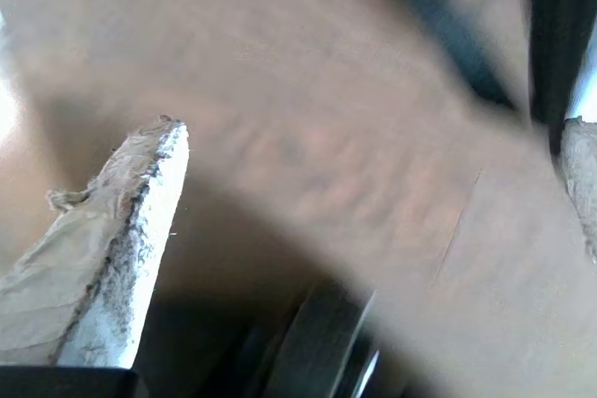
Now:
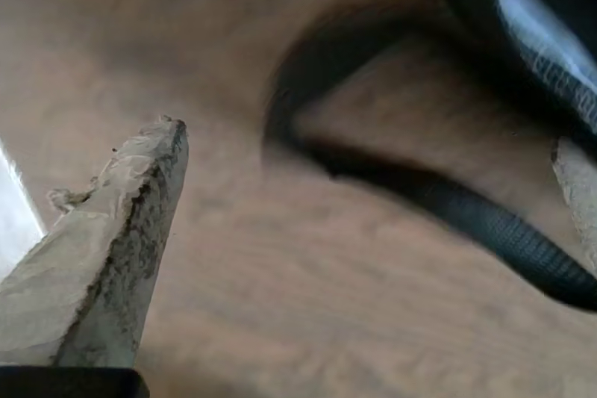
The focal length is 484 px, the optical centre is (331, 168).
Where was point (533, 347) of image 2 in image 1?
[461, 137]
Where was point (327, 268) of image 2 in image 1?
[275, 26]
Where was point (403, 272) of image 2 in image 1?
[354, 41]
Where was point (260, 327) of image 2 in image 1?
[195, 85]
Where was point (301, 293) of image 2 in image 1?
[243, 52]
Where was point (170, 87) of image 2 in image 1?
out of view
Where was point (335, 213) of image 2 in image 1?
out of view
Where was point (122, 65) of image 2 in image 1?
out of view
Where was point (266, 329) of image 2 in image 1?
[200, 88]
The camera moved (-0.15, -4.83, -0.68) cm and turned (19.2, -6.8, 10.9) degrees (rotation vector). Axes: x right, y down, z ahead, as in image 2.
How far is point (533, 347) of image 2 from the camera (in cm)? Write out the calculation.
Match in image 1: (461, 137)
Lens distortion: small
With the camera's turn undone = (461, 137) rotated by (-19.2, 6.8, -10.9) degrees = (537, 272)
Disparity in y = 272 - 347 = -75 px
Pixels from centre = 272 - 168 = 104 px
Depth = (focal length × move down - pixels from centre × move ahead) / disparity = (484 × (-4.83) - 104 × (-0.68)) / (-75) = (-2337.72 - (-70.72)) / (-75) = -2267 / (-75) = 30.2 cm
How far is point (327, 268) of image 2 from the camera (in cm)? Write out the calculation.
Match in image 1: (275, 26)
Lens distortion: small
With the camera's turn undone = (275, 26) rotated by (-19.2, 6.8, -10.9) degrees = (324, 199)
Disparity in y = 199 - 268 = -69 px
Pixels from centre = 199 - 168 = 31 px
Depth = (focal length × move down - pixels from centre × move ahead) / disparity = (484 × (-4.83) - 31 × (-0.68)) / (-69) = (-2337.72 - (-21.08)) / (-69) = -2316.64 / (-69) = 33.6 cm
